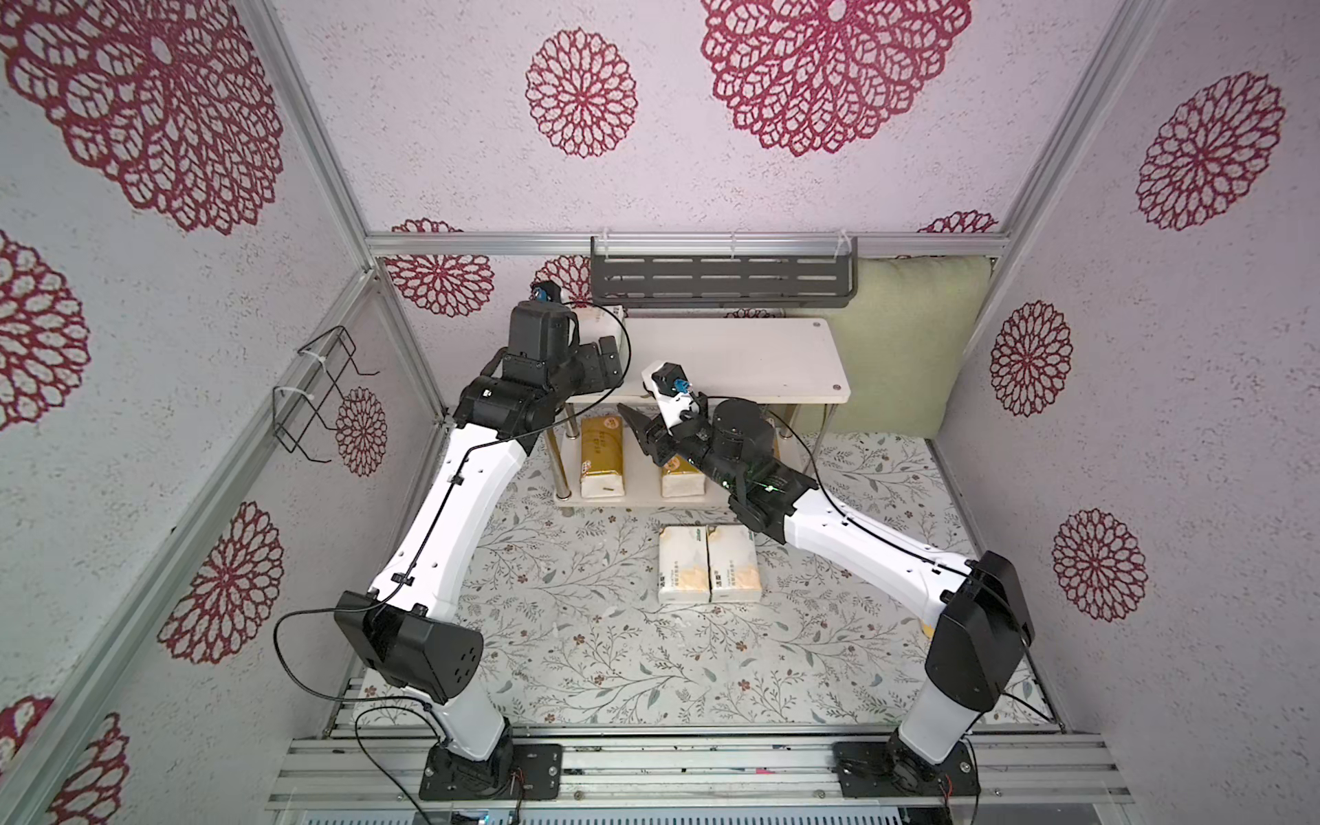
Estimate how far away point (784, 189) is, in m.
0.908
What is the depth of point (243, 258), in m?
0.690
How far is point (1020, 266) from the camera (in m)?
0.959
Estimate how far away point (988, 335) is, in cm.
105.8
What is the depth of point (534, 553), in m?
0.996
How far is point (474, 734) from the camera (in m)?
0.602
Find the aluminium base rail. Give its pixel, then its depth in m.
(366, 775), 0.755 m
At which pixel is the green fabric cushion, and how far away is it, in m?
(897, 345), 1.001 m
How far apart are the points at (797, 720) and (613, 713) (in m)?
0.289
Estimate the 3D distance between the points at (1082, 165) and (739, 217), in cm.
54.2
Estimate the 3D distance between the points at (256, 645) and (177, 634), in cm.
13.3
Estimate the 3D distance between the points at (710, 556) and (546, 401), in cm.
51.2
